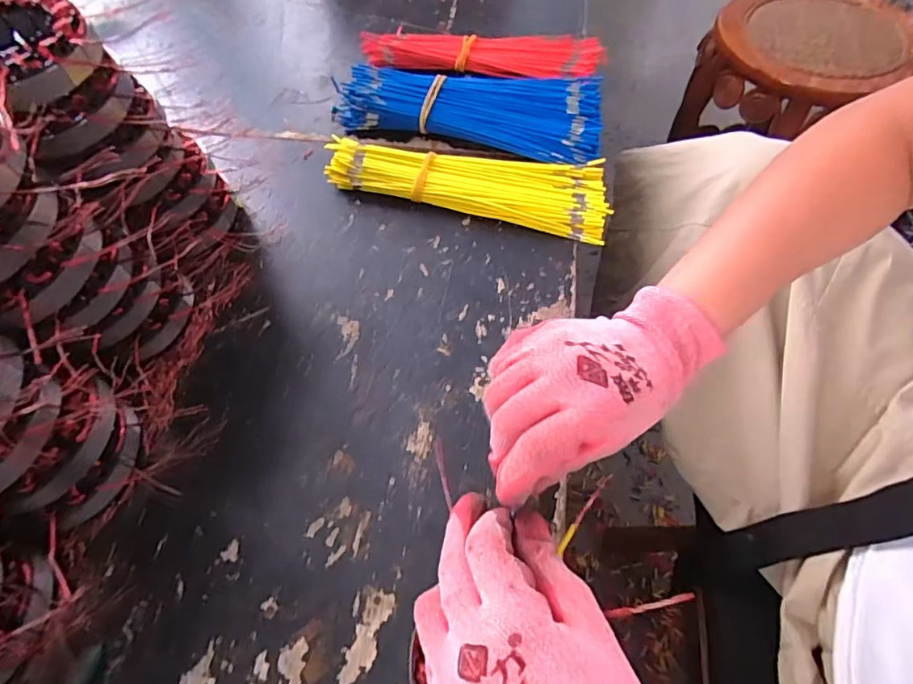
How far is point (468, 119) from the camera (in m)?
0.48
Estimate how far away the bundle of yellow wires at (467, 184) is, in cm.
46.4
